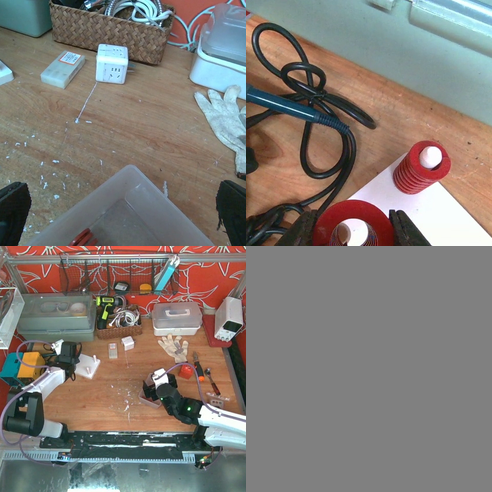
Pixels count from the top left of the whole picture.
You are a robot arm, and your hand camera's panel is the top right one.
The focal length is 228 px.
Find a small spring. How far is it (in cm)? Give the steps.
Position in the image: (418, 171)
Opposite edges: (410, 150), (430, 185)
Apparent span = √((430 − 410)² + (185 − 150)²) = 40 px
Actual span ≈ 2.9 cm
Depth = focal length × actual span ÷ apparent span = 228 × 2.9 ÷ 40 = 16.5 cm
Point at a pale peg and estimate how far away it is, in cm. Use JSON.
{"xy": [344, 232], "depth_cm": 18.2}
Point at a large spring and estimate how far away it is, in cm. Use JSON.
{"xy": [354, 209], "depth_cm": 8.9}
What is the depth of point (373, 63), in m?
0.249
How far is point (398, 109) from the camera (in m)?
0.254
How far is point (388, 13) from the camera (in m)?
0.184
